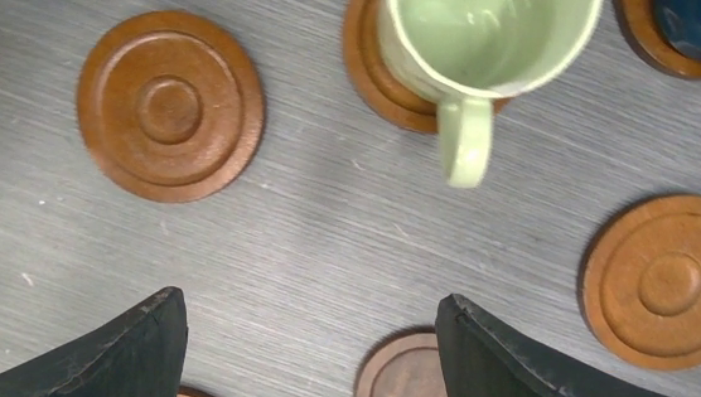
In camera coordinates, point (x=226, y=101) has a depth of 316 mm.
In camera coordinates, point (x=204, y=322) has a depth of 339 mm.
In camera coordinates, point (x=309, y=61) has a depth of 325 mm.
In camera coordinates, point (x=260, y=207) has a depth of 333 mm.
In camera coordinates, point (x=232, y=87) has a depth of 315 mm.
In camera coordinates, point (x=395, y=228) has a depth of 337 mm.
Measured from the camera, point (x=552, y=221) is 340 mm away.
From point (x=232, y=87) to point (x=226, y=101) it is 9 mm.
